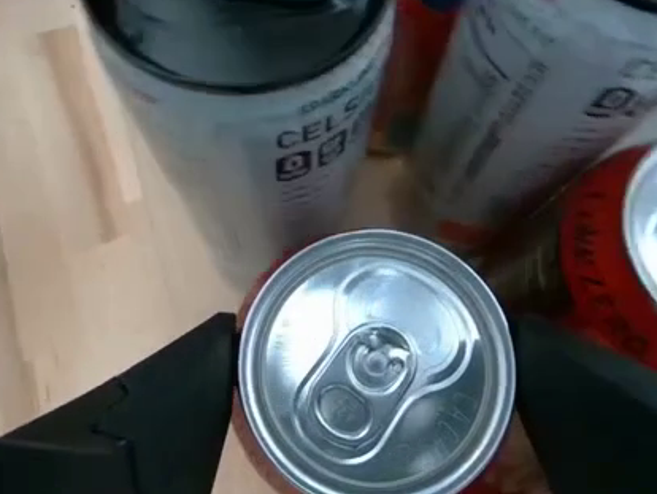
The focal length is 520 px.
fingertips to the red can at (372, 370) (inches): 0.5
